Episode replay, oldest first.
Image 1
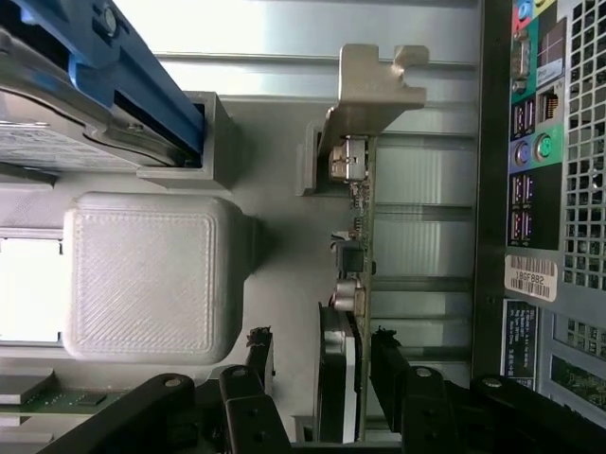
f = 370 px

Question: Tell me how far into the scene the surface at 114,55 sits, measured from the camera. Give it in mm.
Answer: 79 mm

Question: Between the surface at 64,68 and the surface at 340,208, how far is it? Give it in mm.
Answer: 149 mm

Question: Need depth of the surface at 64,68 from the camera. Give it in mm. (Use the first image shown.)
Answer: 69 mm

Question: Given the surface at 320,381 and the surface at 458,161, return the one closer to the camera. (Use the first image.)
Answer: the surface at 320,381

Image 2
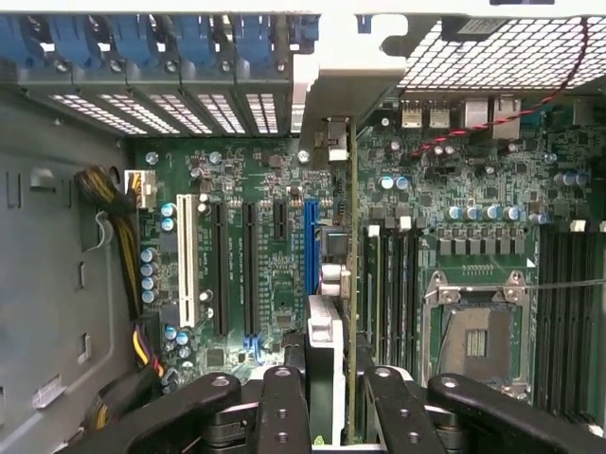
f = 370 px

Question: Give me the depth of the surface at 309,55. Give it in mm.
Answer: 139 mm

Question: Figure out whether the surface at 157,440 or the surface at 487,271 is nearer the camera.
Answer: the surface at 157,440

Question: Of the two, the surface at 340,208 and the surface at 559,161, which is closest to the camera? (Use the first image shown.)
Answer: the surface at 559,161

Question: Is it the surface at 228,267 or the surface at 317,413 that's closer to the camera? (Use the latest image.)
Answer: the surface at 317,413

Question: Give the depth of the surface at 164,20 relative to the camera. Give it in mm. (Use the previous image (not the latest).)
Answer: 202 mm

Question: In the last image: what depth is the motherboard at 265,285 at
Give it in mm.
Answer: 255 mm

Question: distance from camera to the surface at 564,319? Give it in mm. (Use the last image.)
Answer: 263 mm

